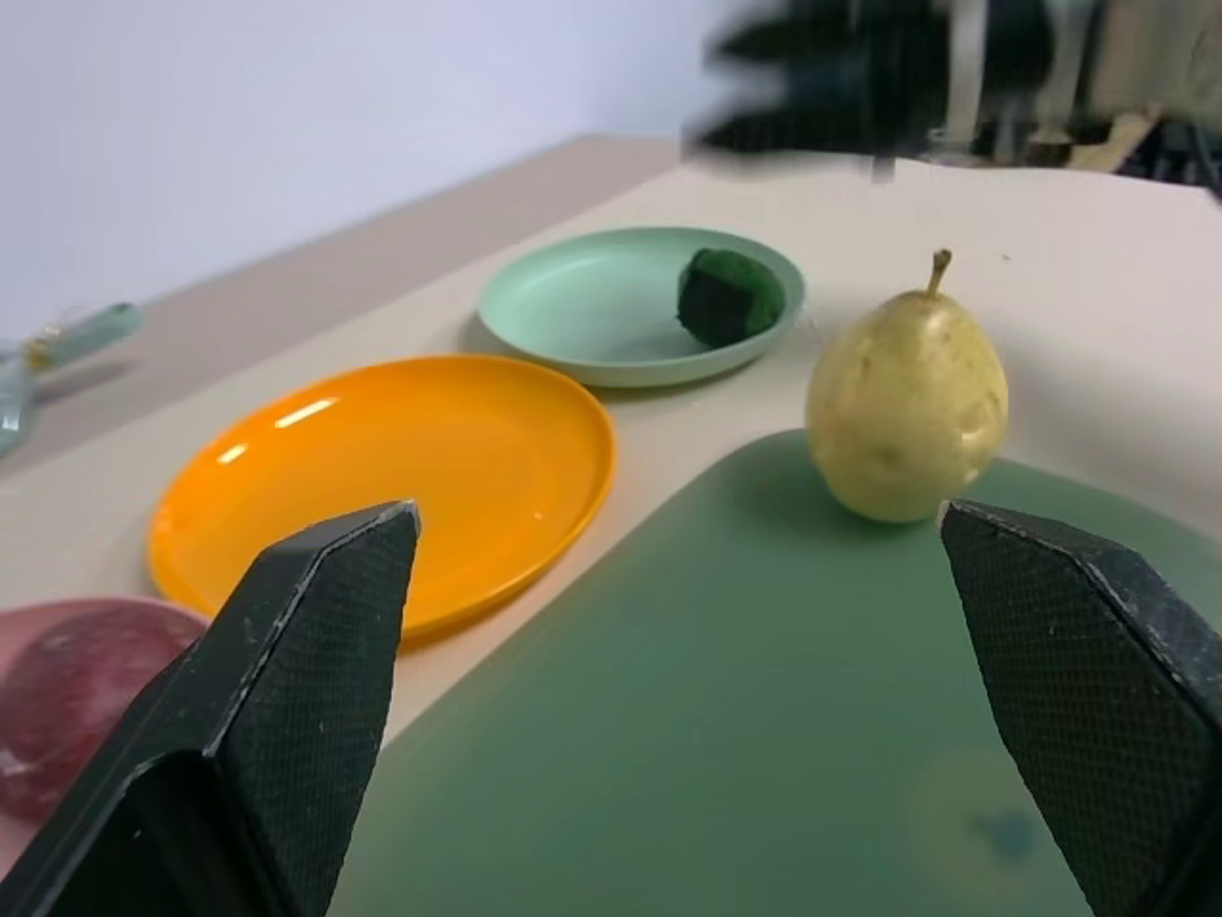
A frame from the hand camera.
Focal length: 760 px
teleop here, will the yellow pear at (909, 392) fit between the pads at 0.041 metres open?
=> No.
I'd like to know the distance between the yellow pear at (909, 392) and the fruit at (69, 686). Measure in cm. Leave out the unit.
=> 26.6
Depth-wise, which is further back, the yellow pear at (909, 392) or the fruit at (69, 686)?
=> yellow pear
